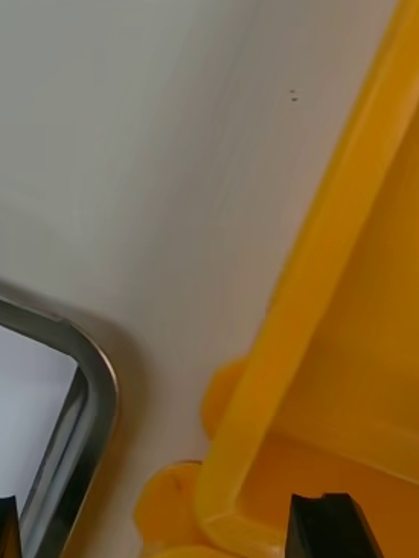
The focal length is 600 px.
**Question:** Depth estimate for the spot at pixel <343, 214>, please. Give it in inches. A rough figure will do. Format: JSON
**Answer:** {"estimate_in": 8}

**Question:** How far from the camera would you say the spot at pixel <37, 205> is? Give it in inches. A rough figure will do. Format: JSON
**Answer:** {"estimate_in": 10}

**Question:** Determine whether the spot at pixel <307, 270> is positioned farther from the camera than the spot at pixel <360, 438>. Format: JSON
**Answer:** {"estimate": false}

**Question:** Camera-to-spot at pixel <197, 407> range? Give it in inches. A rough figure will do. Format: JSON
**Answer:** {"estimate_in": 11}

**Question:** Any idea how far the spot at pixel <343, 214> is from the spot at pixel <360, 438>? Give it in inches. A rough figure will do. Format: JSON
**Answer:** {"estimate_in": 6}

**Question:** camera to the spot at pixel <258, 281> distance pls
Give it in inches. A rough figure will do. Format: JSON
**Answer:** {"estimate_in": 11}

**Question:** depth of the spot at pixel <201, 101>
Give it in inches. A rough figure will do. Format: JSON
**Answer:** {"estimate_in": 10}

